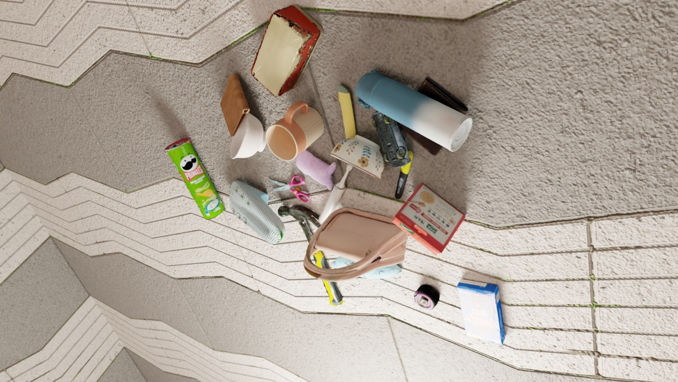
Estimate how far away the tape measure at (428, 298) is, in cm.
114.3
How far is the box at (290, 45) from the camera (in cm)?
95.8
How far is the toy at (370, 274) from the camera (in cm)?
115.1
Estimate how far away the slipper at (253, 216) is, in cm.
128.7
